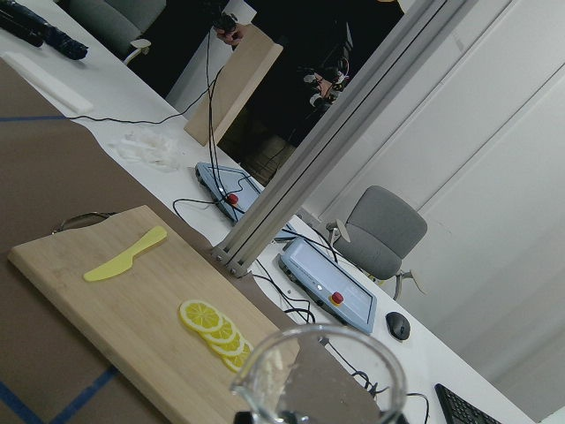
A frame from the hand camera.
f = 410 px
camera-to-surface at (94, 72) distance = 1.2 metres
distant one of the surface at (270, 392), the surface at (361, 213) = the surface at (361, 213)
depth of the surface at (81, 364) = 0.4 metres
depth of the surface at (477, 111) = 2.3 metres
